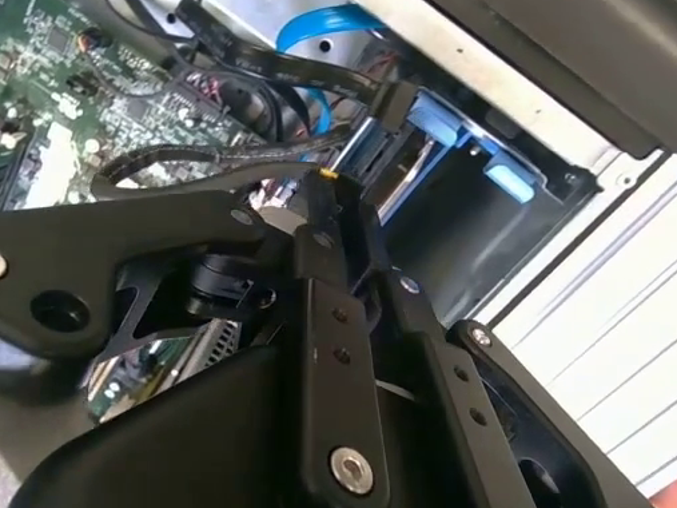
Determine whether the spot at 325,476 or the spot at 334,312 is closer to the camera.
spot at 325,476
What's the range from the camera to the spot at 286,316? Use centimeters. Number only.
9.6
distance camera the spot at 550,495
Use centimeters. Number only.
9.6
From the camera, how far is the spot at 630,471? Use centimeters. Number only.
41.9
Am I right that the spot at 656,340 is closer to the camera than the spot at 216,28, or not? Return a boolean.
false
